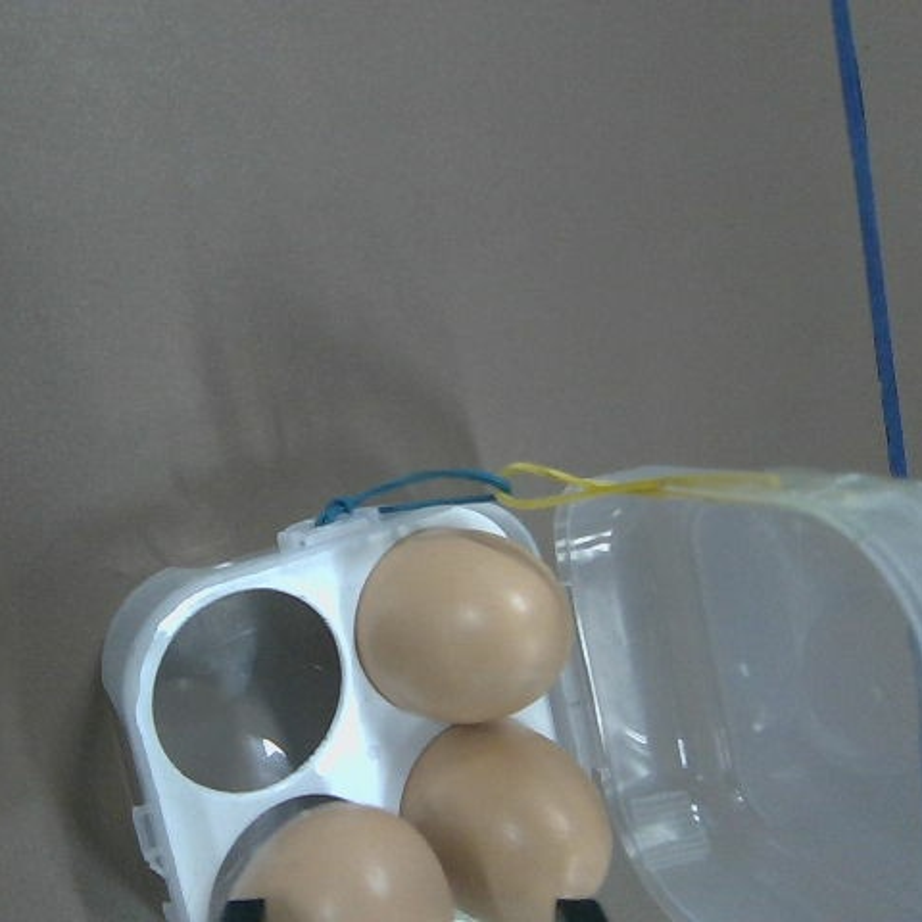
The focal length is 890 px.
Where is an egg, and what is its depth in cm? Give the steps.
Pixel: (461, 625)
Edges: (356, 625), (571, 625)
Apparent size = 571 - 356 = 215 px
Real size ≈ 4.6 cm
Distance = focal length * real size / apparent size = 890 * 4.6 / 215 = 19.0 cm
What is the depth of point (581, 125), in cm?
26.8
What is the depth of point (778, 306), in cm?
30.6
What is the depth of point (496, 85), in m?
0.254
